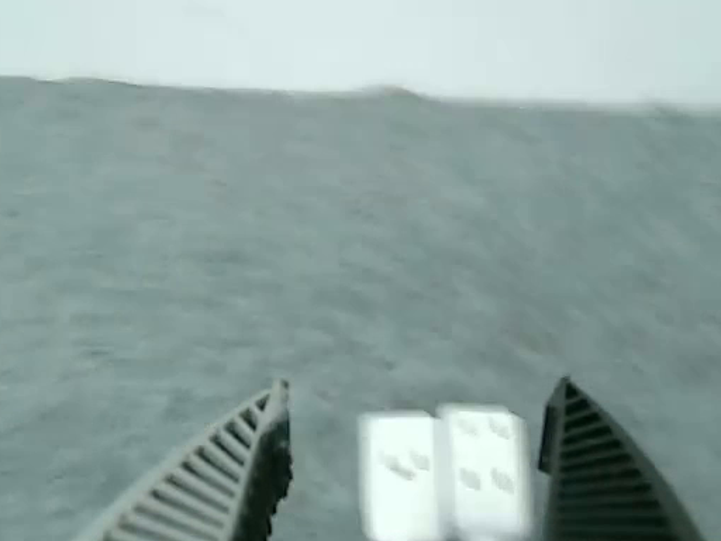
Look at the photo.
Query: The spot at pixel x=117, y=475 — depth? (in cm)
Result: That's 27.5 cm.
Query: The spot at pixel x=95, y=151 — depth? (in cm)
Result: That's 46.9 cm.
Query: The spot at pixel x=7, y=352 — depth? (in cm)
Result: That's 33.3 cm.
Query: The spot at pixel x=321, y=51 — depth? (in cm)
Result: That's 46.9 cm.
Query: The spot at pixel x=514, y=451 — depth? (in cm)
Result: That's 24.5 cm.
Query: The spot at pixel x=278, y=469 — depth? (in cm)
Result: That's 11.0 cm.
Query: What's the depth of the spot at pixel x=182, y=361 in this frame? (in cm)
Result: Its depth is about 31.8 cm.
